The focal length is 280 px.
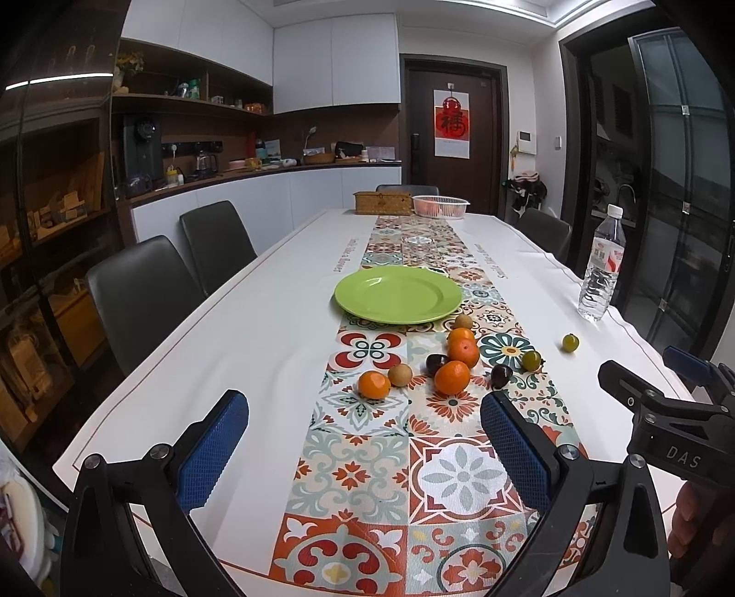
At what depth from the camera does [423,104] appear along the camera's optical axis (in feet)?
6.62

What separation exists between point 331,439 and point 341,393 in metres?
0.06

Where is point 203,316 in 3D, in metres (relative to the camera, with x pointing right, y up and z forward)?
(-0.297, -0.007, 0.463)

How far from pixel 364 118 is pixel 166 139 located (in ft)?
5.19

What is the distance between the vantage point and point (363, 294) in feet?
1.64

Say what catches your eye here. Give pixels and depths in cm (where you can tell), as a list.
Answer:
- wicker box [382, 202]: 119.4 cm
- white basket [440, 205]: 111.7 cm
- water bottle [602, 264]
- green plate [398, 295]: 49.8 cm

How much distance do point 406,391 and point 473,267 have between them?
0.44 m

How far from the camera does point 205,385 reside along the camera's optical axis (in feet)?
1.02

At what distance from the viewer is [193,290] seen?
0.84 metres

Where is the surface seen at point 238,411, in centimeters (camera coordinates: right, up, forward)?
(-5.0, -3.9, 9.9)

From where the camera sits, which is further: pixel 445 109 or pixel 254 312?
pixel 445 109

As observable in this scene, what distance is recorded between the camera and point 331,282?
22.41 inches

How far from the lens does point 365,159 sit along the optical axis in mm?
2085

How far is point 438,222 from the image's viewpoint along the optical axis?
109.0 centimetres

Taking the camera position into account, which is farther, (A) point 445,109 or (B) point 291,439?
(A) point 445,109

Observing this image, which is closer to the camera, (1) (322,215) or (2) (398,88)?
(1) (322,215)

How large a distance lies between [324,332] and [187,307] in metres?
0.66

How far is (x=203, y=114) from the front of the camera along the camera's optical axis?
1.30 meters
